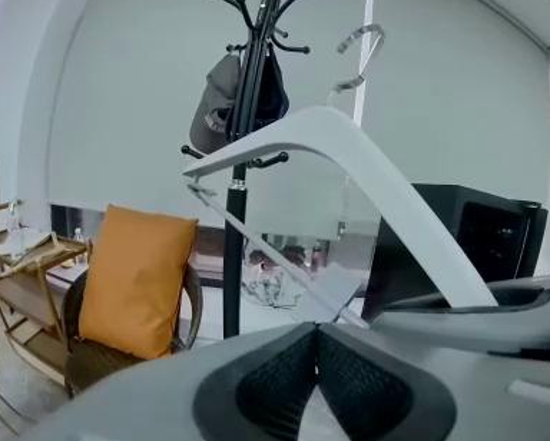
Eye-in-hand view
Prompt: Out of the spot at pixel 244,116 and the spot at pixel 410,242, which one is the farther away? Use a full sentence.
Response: Comparing the spot at pixel 410,242 and the spot at pixel 244,116, the more distant object is the spot at pixel 244,116.

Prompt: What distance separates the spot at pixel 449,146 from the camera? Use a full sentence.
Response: The camera sees the spot at pixel 449,146 at a depth of 86.8 centimeters.

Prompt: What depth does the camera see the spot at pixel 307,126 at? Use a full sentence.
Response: In this image, the depth of the spot at pixel 307,126 is roughly 16.4 centimeters.

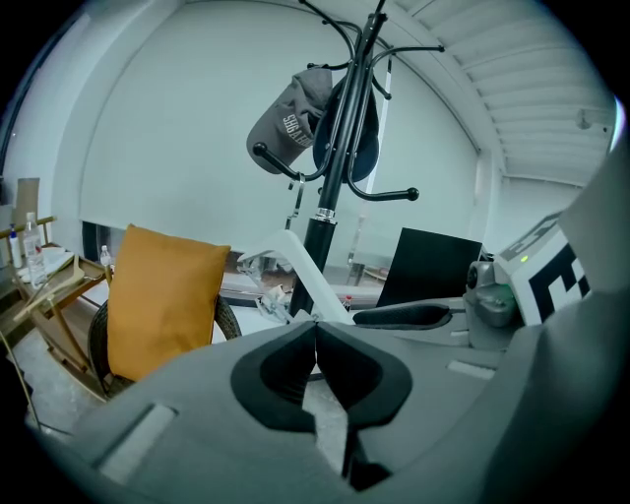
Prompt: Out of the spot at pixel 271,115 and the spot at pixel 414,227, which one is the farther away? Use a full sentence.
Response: Comparing the spot at pixel 414,227 and the spot at pixel 271,115, the more distant object is the spot at pixel 414,227.

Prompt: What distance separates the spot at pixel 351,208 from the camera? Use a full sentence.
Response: The camera sees the spot at pixel 351,208 at a depth of 78.0 centimeters.

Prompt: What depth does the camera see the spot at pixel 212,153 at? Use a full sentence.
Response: In this image, the depth of the spot at pixel 212,153 is roughly 52.1 centimeters.

